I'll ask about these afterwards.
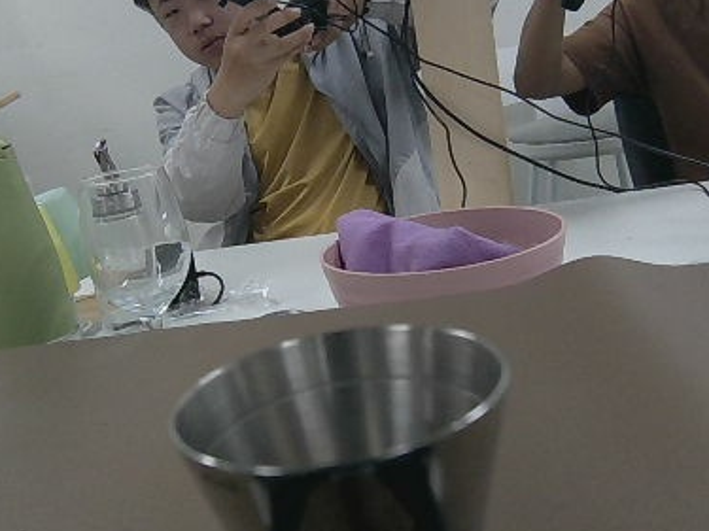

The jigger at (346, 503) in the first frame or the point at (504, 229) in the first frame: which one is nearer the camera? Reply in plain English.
Going with the jigger at (346, 503) in the first frame.

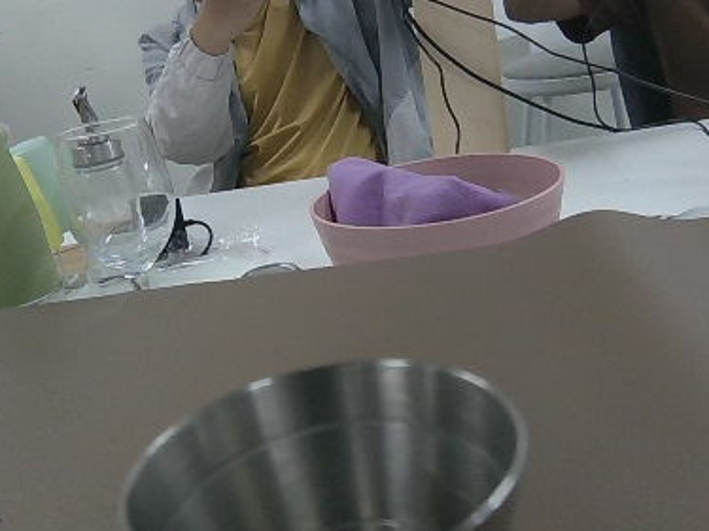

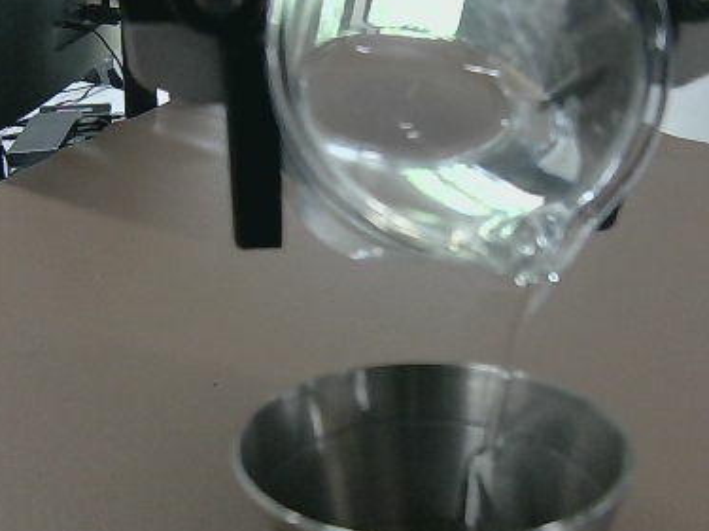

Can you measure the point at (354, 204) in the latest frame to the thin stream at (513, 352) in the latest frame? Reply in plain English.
approx 0.567 m

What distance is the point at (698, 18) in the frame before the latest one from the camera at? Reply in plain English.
About 1.432 m.

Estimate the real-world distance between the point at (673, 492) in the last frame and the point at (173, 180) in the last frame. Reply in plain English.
Straight line: 0.575 m.

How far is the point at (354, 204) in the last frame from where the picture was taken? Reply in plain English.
It's about 0.123 m away.

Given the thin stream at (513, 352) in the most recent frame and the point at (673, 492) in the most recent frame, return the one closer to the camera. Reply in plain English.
The closer one is the point at (673, 492) in the most recent frame.

